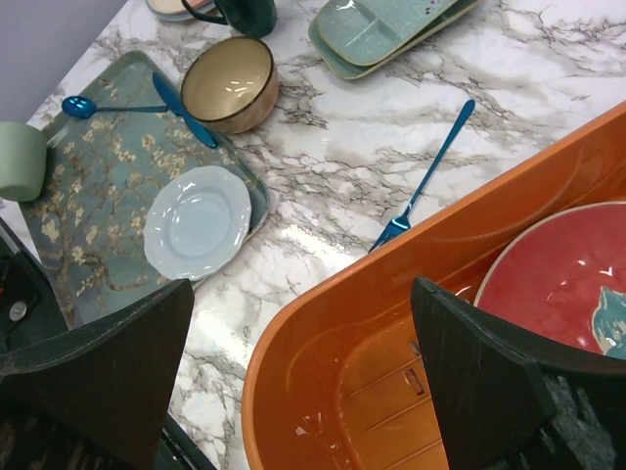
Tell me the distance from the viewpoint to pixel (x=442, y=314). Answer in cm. Approximately 11.1 cm.
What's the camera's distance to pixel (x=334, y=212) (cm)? Depth: 43.9 cm.
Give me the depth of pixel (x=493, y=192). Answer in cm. I'd estimate 22.4 cm.
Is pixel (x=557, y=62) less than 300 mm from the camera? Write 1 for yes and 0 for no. 0
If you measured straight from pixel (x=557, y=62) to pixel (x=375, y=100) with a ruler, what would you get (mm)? Roughly 201 mm.
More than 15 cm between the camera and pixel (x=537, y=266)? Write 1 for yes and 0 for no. 1
